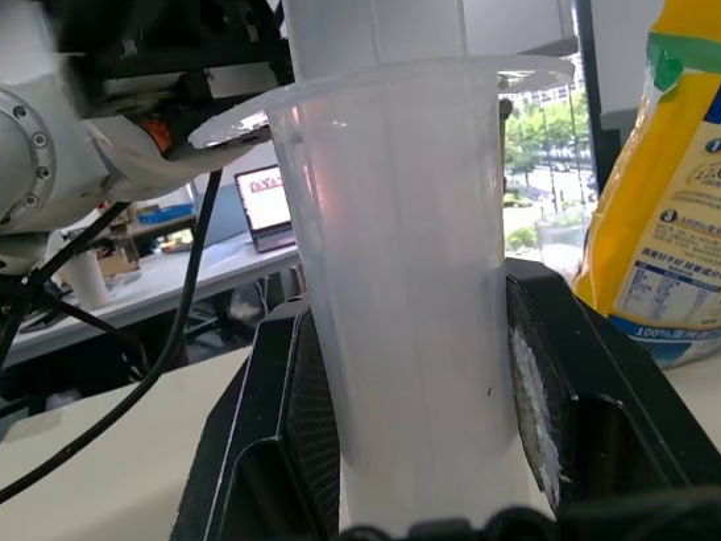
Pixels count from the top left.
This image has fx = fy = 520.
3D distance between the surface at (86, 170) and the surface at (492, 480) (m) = 0.186
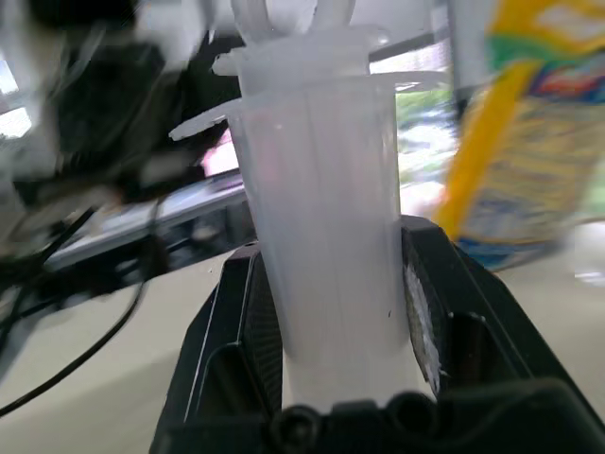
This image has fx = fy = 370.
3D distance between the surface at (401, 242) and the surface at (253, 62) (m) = 0.048
